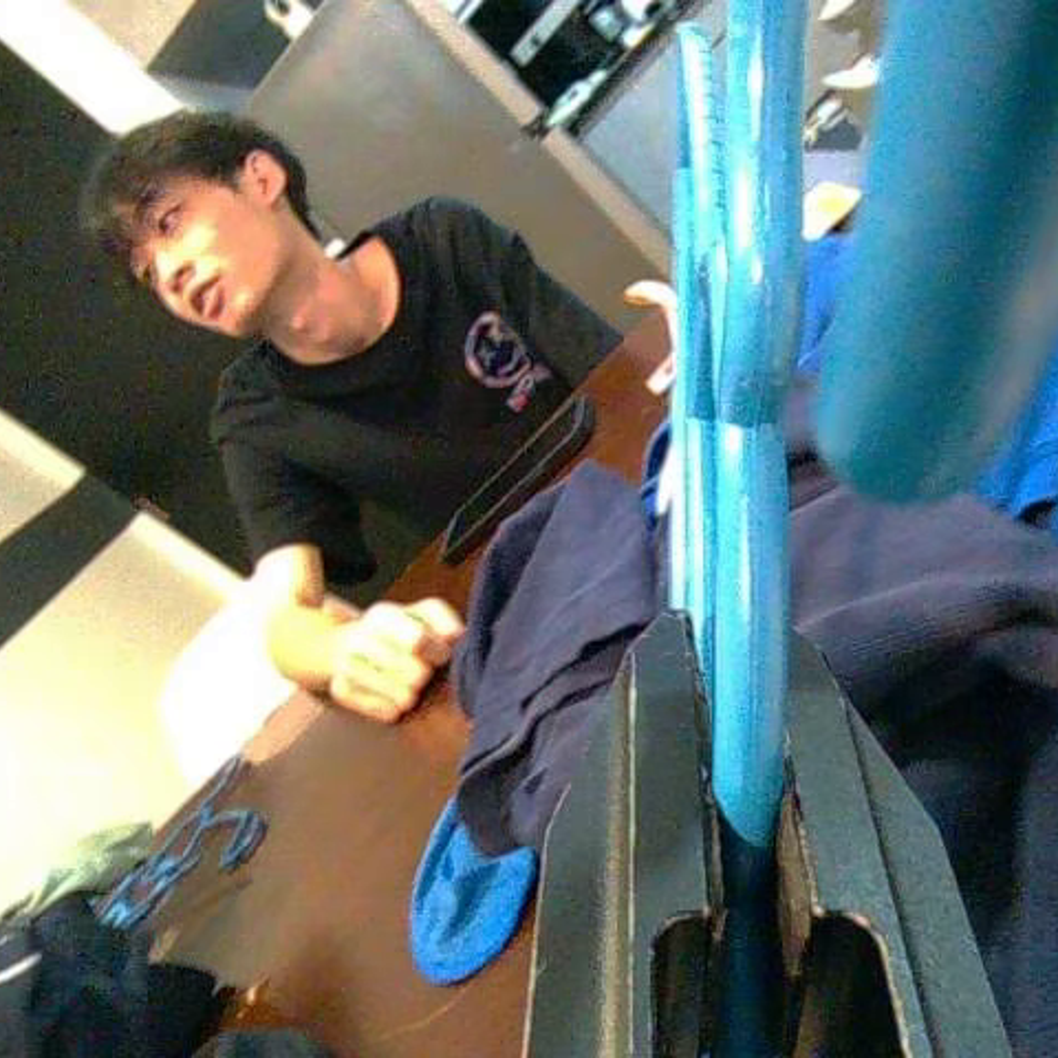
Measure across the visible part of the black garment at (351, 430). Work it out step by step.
True size ≈ 40.4 cm
Edges: (248, 534), (528, 253)
Size in pixels = √((528 − 248)² + (534 − 253)²) = 397 px
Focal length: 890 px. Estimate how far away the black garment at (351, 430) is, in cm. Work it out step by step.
Distance from the camera = focal length × true size / size in pixels = 890 × 40.4 / 397 = 90.6 cm
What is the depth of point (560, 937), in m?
0.066
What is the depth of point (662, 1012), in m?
0.065
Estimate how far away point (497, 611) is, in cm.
35.9
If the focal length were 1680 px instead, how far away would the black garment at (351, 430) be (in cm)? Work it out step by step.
Distance from the camera = focal length × true size / size in pixels = 1680 × 40.4 / 397 = 171.0 cm
